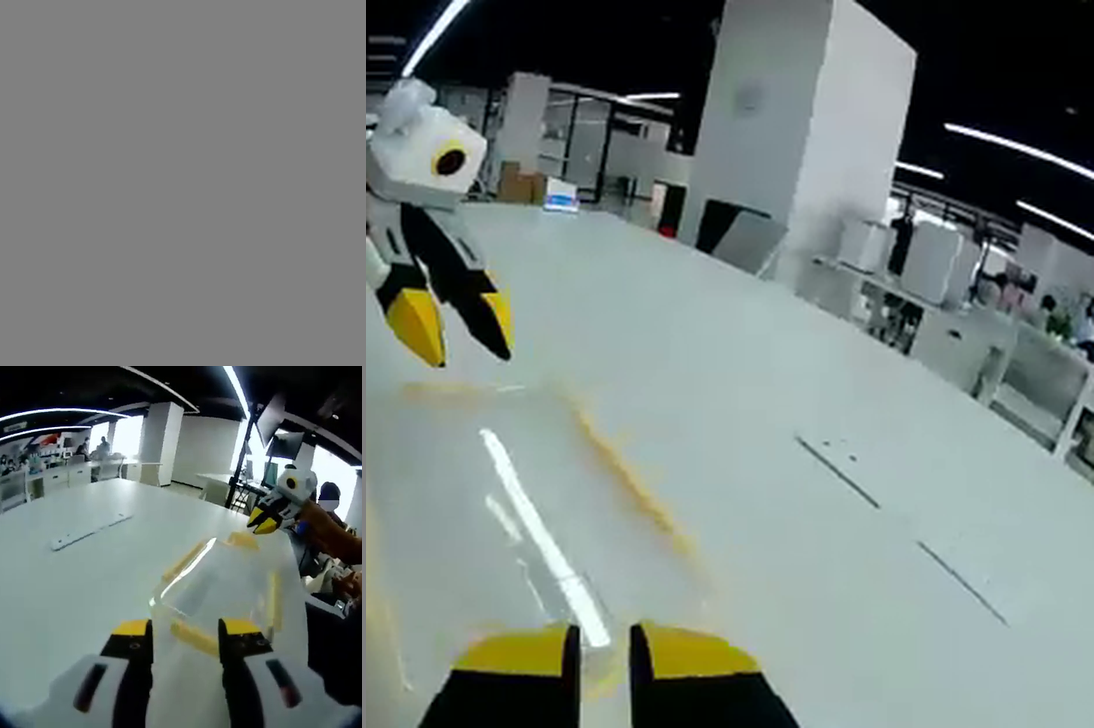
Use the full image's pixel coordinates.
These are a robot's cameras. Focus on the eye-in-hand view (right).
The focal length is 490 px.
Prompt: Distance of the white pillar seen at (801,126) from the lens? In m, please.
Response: It's about 2.905 m away.

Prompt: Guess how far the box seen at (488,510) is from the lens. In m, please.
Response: Approximately 0.294 m.

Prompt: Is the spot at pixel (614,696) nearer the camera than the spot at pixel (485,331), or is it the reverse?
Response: The spot at pixel (614,696) is nearer.

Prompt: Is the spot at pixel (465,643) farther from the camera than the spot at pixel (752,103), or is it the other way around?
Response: The farther one is the spot at pixel (752,103).

